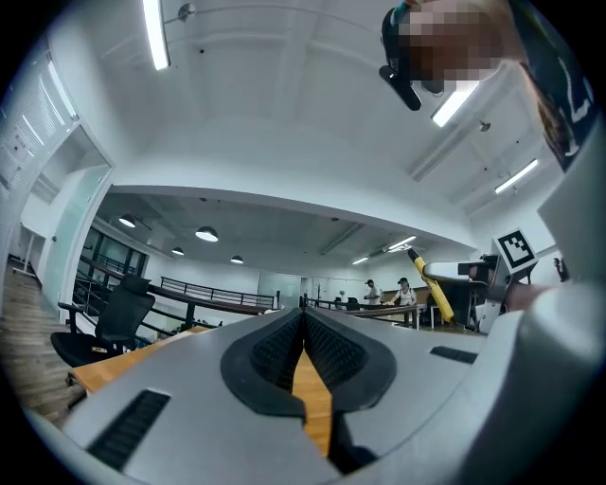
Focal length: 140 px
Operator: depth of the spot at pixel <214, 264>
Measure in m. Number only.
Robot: 6.57
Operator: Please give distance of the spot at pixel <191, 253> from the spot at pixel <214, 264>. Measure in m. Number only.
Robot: 1.45
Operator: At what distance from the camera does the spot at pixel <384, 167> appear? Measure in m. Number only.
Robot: 2.32
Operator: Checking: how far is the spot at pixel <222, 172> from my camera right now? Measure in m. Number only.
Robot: 1.55
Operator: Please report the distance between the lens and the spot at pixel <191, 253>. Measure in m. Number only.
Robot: 6.39
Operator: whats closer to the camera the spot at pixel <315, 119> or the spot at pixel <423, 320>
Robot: spot at pixel <315, 119>
